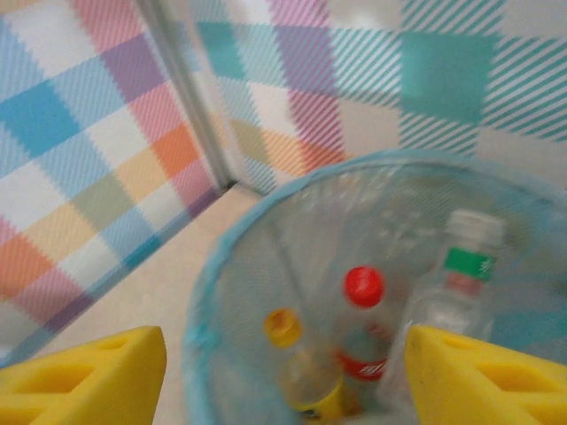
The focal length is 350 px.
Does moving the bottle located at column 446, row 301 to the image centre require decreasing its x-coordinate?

yes

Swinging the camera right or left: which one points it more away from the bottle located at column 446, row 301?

left

